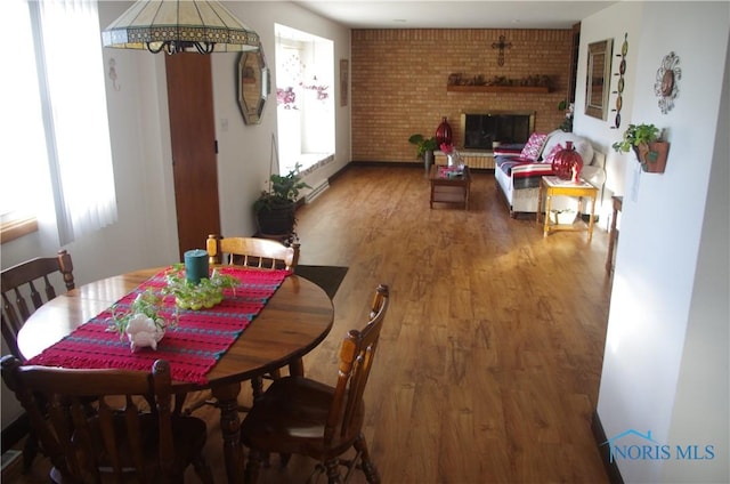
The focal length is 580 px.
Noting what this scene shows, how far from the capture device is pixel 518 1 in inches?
236

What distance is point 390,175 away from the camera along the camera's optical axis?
9.23 metres

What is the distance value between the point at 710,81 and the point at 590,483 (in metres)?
1.46

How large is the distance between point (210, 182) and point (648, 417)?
335 centimetres

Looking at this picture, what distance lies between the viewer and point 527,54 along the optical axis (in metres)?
9.21

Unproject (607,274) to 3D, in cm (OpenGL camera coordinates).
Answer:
(187, -25, -452)

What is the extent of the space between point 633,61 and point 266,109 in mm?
3408

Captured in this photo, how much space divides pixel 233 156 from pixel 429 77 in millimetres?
5645

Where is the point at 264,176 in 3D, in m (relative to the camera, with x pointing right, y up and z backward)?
(-0.95, 0.62, -5.51)

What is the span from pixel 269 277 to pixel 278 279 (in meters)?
0.04

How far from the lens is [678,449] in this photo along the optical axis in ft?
5.72

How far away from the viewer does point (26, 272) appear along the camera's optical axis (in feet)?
7.02

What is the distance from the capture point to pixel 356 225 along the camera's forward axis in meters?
5.98

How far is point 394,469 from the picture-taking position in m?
2.23

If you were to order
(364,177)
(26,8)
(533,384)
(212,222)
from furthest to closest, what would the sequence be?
1. (364,177)
2. (212,222)
3. (533,384)
4. (26,8)

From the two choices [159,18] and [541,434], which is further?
[541,434]

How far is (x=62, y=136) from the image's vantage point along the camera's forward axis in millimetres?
2658

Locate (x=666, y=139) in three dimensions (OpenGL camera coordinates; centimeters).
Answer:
(96, 33, -186)

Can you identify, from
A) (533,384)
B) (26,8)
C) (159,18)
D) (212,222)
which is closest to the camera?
(159,18)

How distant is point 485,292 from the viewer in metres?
4.12

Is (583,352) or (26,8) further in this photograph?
(583,352)

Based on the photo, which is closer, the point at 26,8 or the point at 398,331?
the point at 26,8

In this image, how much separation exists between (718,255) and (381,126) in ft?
28.2
